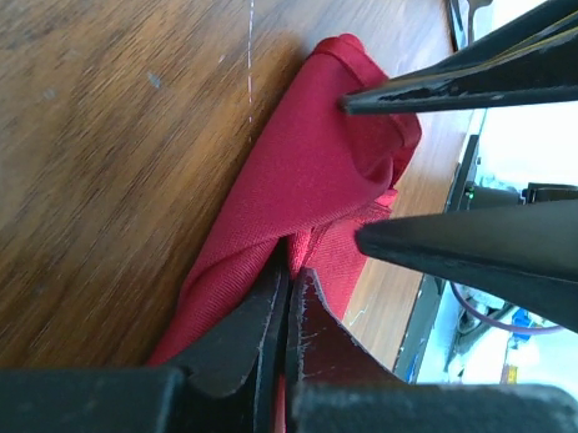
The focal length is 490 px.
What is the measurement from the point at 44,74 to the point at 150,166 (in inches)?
1.13

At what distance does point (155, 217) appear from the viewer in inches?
4.05

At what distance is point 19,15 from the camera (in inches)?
2.68

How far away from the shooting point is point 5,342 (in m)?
0.078

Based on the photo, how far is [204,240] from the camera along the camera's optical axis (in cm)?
12.0

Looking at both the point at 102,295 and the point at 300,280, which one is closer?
the point at 102,295

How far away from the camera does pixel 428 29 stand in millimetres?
286

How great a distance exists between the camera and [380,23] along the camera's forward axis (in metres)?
0.204

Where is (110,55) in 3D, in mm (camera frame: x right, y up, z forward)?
(-30, 28, 84)

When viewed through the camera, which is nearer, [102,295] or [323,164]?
[102,295]

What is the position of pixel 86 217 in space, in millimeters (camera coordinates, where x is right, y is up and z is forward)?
(-35, 0, 87)

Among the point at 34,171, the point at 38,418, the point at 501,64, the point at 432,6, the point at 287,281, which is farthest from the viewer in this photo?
the point at 432,6

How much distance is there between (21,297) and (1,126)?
2.7cm

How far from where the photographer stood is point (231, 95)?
118mm

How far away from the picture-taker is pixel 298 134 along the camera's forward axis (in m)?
0.131

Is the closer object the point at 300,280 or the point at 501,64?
the point at 501,64

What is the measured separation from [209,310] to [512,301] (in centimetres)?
7.3

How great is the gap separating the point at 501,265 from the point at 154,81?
8.9 cm

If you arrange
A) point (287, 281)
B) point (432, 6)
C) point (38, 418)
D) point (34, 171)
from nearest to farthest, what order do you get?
point (38, 418)
point (34, 171)
point (287, 281)
point (432, 6)

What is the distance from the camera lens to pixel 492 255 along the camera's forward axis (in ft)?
0.391

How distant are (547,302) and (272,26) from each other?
0.098 meters

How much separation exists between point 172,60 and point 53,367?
0.061m

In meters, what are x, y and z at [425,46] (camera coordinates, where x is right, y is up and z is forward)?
(0.083, 0.104, 0.288)
